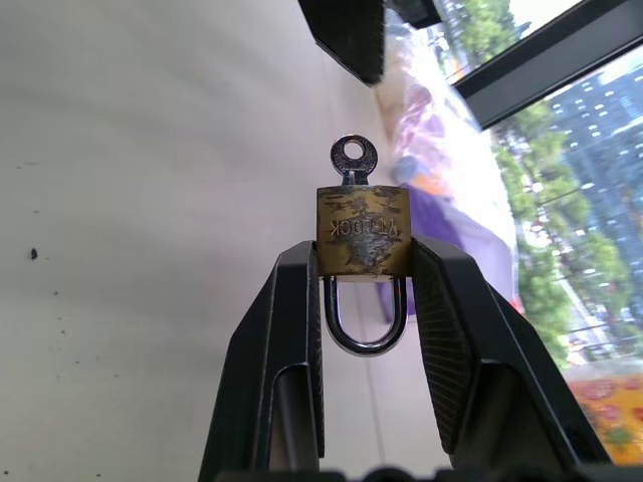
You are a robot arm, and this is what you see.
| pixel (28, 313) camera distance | 0.130 metres |
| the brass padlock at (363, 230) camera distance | 0.099 metres |
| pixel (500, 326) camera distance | 0.064 metres |
